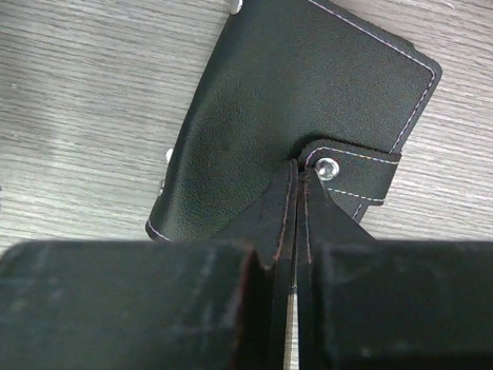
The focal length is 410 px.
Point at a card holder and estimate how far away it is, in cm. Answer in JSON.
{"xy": [304, 81], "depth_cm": 15.0}
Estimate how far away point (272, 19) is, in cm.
14.6
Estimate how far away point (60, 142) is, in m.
0.157
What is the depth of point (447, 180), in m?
0.181
